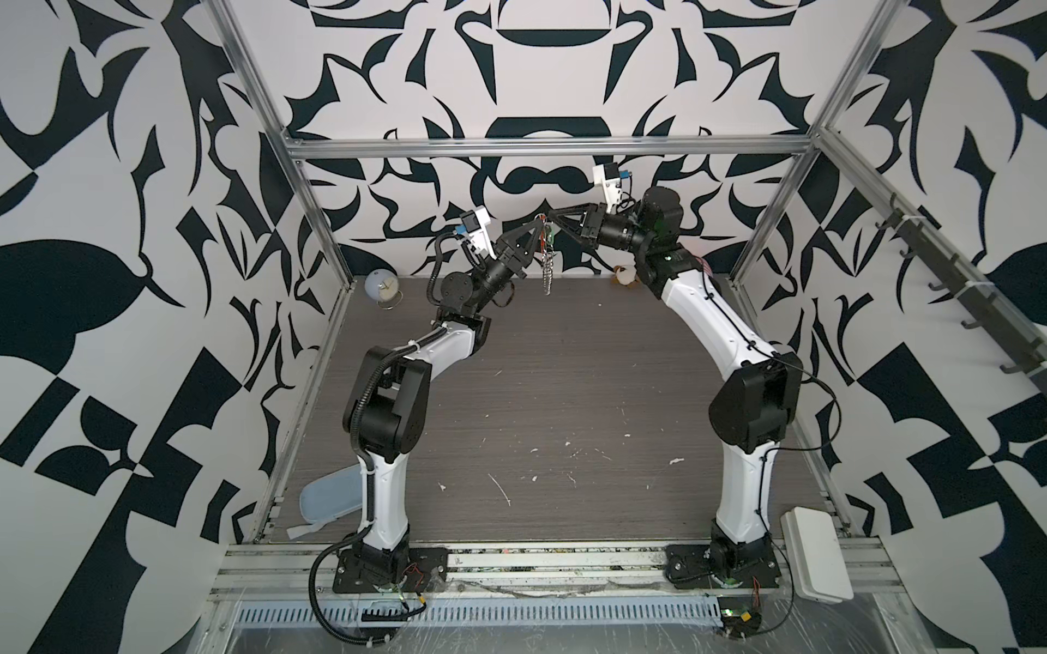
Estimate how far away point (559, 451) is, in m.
0.91
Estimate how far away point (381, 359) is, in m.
0.56
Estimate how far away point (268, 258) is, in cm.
91.9
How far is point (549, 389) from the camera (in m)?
1.01
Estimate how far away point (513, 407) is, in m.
0.97
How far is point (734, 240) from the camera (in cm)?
120.8
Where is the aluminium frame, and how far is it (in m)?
(791, 141), 0.968 m
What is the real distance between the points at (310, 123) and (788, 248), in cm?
119.9
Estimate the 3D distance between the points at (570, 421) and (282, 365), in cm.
68.7
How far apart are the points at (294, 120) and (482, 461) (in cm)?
86.8
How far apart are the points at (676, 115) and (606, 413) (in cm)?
69.5
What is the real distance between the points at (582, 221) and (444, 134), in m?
0.44
